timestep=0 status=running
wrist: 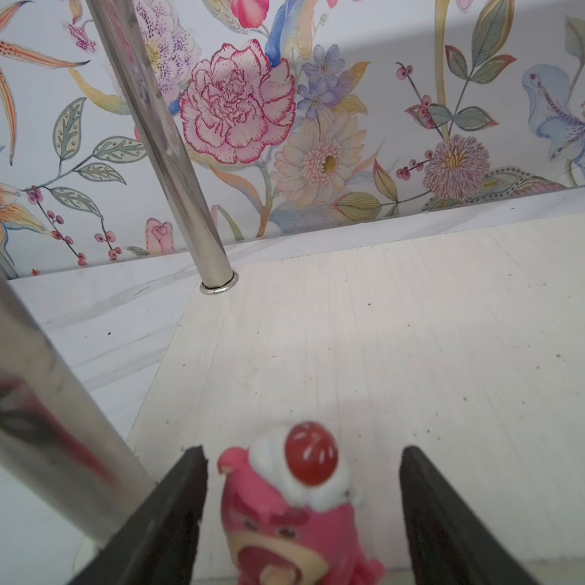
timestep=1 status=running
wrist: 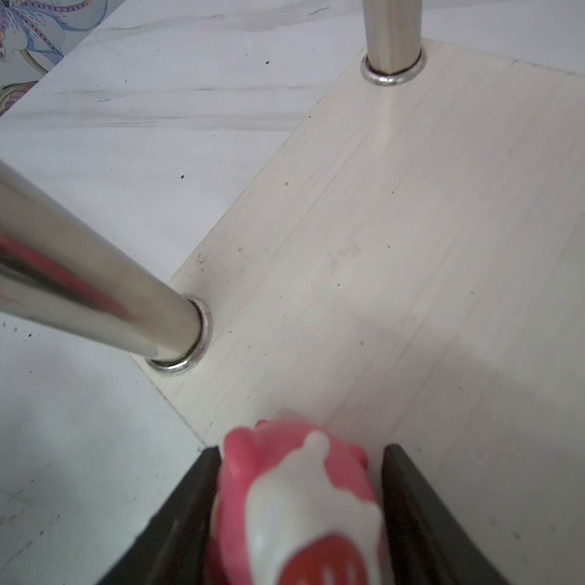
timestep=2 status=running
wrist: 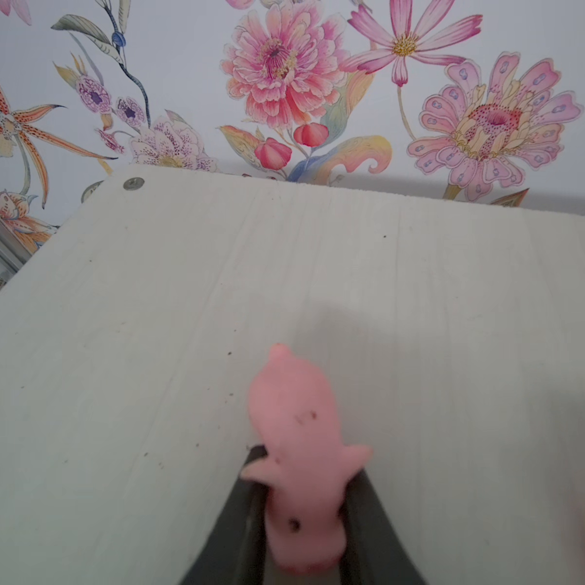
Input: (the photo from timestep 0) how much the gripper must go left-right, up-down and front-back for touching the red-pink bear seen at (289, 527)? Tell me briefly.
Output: The fingertips need to go 0.1 inches to the left, 0.0 inches down and 0.6 inches back.
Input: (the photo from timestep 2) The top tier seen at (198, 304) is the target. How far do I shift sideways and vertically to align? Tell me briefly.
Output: The move is 1.7 inches to the left and 0.5 inches up.
